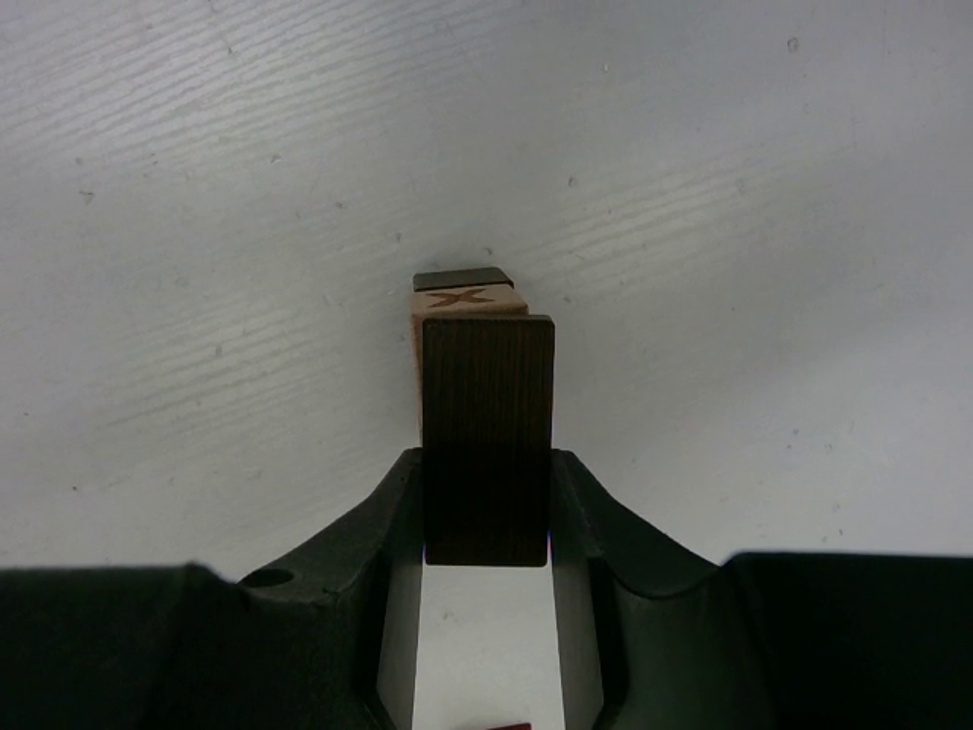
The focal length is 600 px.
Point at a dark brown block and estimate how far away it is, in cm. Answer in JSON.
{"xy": [488, 365], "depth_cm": 13.2}
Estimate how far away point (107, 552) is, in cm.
21.3
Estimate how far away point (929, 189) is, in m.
0.215
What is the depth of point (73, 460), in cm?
20.0
